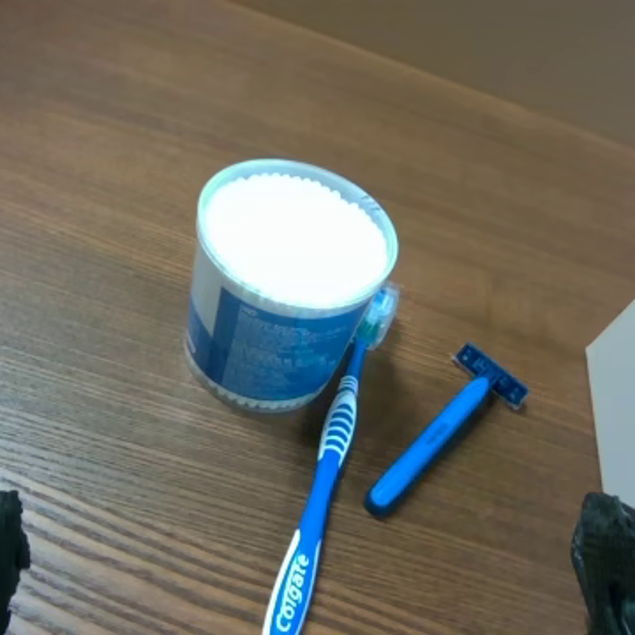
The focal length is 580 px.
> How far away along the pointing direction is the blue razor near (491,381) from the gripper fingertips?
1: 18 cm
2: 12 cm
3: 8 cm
1: 18 cm
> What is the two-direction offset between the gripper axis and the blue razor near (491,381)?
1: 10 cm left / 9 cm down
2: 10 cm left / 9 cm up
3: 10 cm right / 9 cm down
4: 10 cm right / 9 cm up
3: 10 cm right / 9 cm down
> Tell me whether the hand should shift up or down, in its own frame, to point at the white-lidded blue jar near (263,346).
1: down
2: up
1: down
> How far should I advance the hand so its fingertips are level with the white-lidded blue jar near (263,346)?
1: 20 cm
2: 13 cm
2: 13 cm
